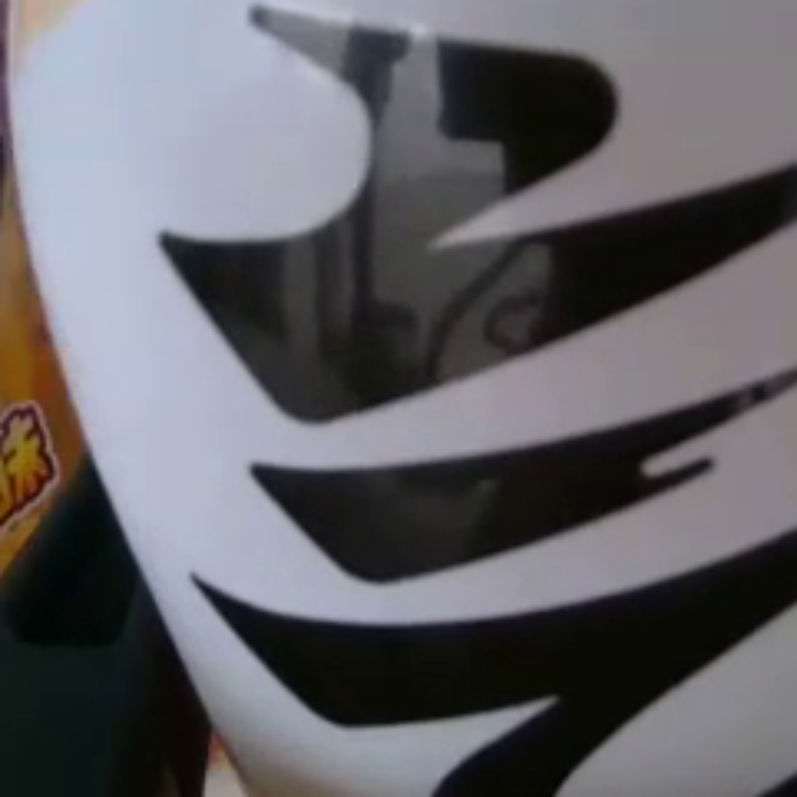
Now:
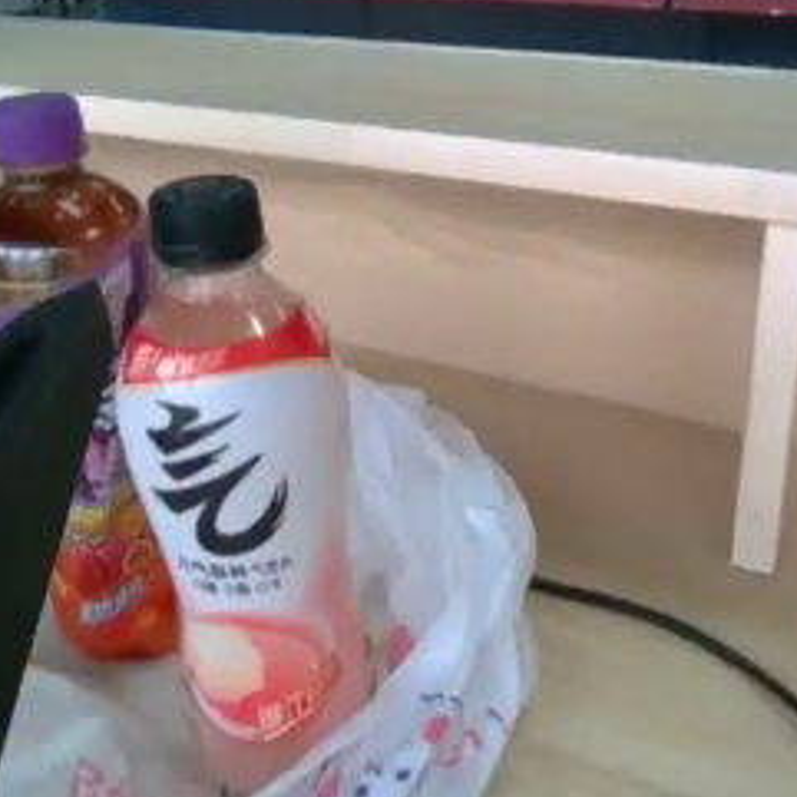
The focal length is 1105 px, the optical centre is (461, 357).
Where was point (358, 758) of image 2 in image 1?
out of view
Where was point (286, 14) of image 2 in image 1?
out of view
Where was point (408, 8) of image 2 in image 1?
out of view
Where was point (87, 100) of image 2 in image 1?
out of view
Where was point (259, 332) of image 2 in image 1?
out of view
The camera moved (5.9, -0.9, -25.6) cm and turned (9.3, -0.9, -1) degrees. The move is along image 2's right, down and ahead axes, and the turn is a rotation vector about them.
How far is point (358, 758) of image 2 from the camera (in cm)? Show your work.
Match in image 1: out of view, so can't triangulate
Estimated depth ≈ 34.0 cm
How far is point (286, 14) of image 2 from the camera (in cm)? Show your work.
Match in image 1: out of view, so can't triangulate
Estimated depth ≈ 231.2 cm
